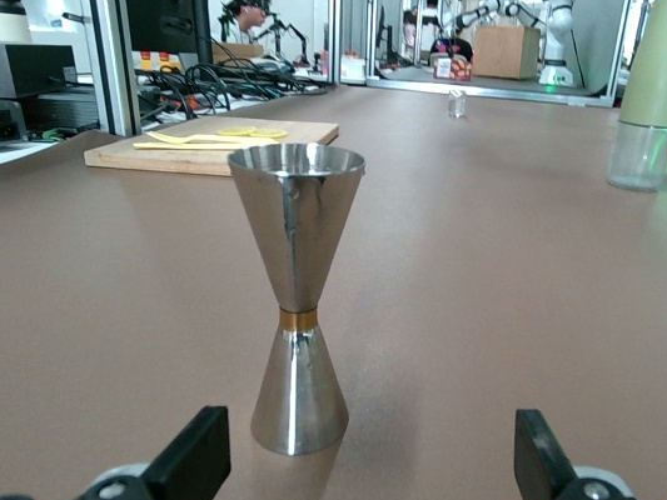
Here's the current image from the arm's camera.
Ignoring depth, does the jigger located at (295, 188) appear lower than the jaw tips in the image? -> No.
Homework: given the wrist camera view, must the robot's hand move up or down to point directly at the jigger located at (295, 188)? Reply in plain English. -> In the gripper's camera frame, the direction toward the jigger is up.
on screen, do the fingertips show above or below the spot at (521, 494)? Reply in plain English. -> In the image, the fingertips are above the spot at (521, 494).
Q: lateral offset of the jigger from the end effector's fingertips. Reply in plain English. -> The TCP must translate sideways to align with the jigger, by 22 millimetres to the left.
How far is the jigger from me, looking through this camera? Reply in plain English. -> The estimated depth of the jigger from the camera is 145 millimetres.
